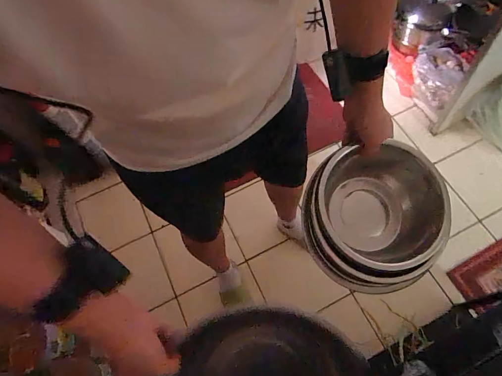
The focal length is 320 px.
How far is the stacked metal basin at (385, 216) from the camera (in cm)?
62.3
